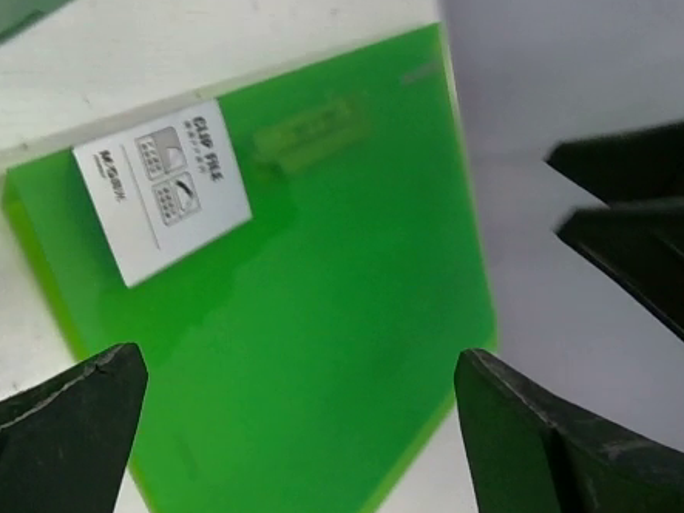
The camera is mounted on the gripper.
Query: How long is a straight line from the fingertips to the white label at x=164, y=178 (inches)? Leave out the unit.
Result: 4.5
